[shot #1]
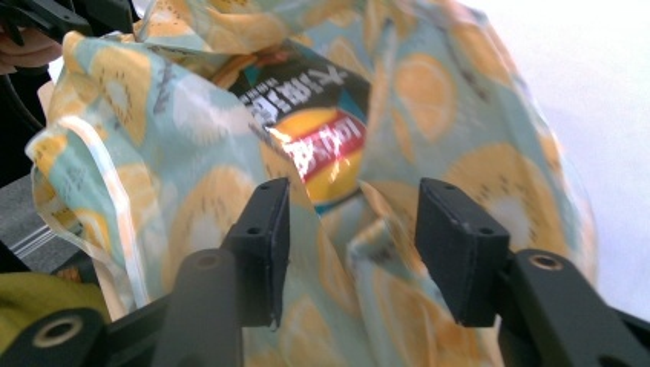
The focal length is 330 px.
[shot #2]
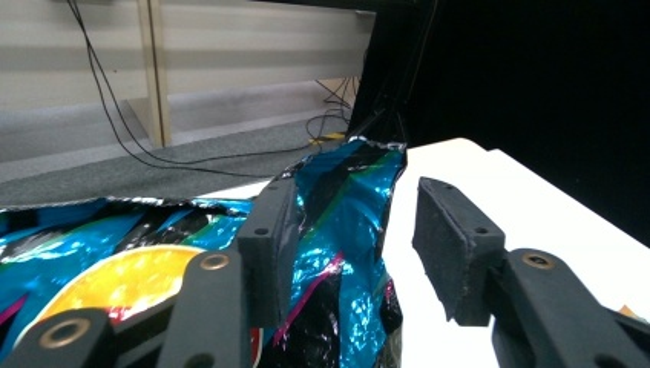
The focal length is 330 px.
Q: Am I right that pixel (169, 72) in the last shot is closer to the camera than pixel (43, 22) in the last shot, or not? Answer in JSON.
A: {"estimate": false}
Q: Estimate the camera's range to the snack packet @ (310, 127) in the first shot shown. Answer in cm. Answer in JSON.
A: {"estimate_cm": 17.4}
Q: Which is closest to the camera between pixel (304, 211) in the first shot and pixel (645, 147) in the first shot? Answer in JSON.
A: {"estimate": "pixel (304, 211) in the first shot"}
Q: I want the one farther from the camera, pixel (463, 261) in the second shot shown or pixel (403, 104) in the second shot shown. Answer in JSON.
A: {"estimate": "pixel (403, 104) in the second shot shown"}
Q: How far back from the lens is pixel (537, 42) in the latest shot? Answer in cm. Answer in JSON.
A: {"estimate_cm": 118.6}
